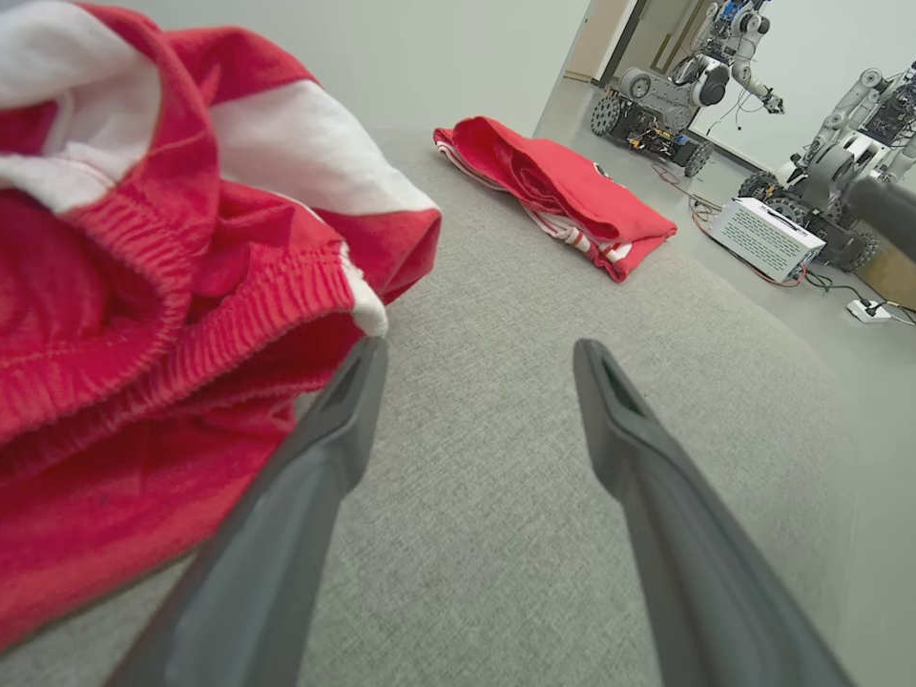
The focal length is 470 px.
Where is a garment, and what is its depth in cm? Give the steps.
Pixel: (581, 206)
Opposite edges: (464, 119), (646, 254)
Size in the image = sqrt((646 - 464)^2 + (254 - 119)^2) = 227 px
Physical size ≈ 18.3 cm
Distance = focal length * physical size / size in the image = 470 * 18.3 / 227 = 37.9 cm
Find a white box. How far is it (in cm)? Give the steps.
Pixel: (755, 232)
Opposite edges: (721, 212), (804, 263)
Size in the image = sqrt((804 - 721)^2 + (263 - 212)^2) = 97 px
Physical size ≈ 33.9 cm
Distance = focal length * physical size / size in the image = 470 * 33.9 / 97 = 164.3 cm
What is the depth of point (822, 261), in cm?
209.3
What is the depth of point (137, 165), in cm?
9.8
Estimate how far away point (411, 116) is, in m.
0.813
